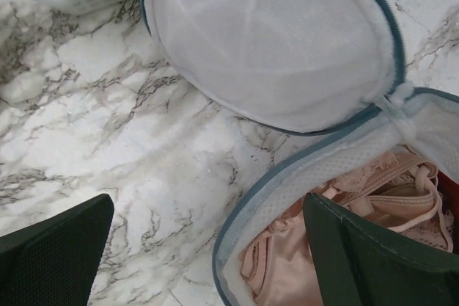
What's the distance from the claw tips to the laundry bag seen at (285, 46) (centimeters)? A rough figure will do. 9 centimeters
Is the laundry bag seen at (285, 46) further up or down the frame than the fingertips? up
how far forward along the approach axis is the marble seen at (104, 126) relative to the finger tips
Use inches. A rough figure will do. 5 inches
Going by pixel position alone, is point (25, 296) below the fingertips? yes
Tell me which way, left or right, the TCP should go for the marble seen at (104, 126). left
